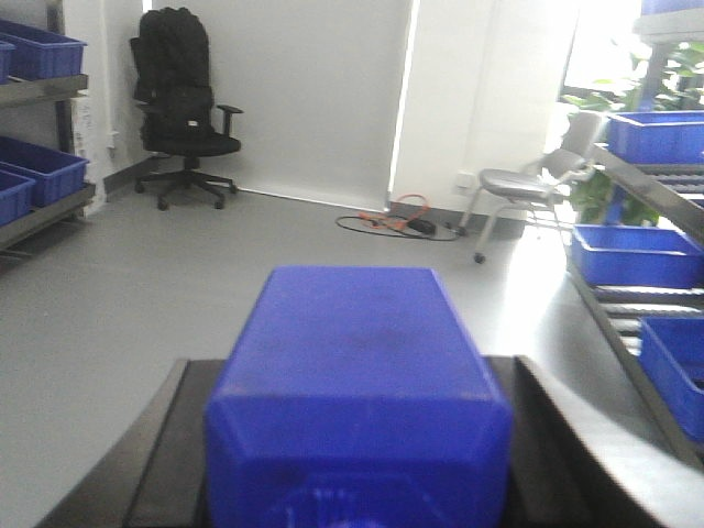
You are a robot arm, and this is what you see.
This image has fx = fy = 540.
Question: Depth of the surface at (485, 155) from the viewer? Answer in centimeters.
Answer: I'd estimate 324.2 cm.

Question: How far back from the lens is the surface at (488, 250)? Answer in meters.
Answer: Estimated at 3.071 m.

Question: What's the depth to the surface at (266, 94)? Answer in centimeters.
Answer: That's 340.2 cm.

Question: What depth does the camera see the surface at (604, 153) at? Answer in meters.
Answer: Roughly 2.298 m from the viewpoint.

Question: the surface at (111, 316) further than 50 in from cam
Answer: yes

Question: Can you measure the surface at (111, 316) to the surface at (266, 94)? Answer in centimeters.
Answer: Close to 185.8 cm.

